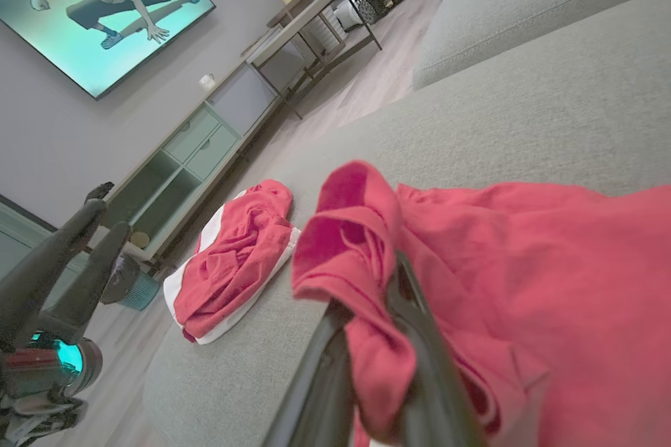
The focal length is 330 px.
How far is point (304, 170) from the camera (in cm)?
47.0
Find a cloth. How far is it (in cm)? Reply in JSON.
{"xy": [214, 288], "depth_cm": 31.6}
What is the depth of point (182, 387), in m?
0.335
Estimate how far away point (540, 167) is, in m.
0.194
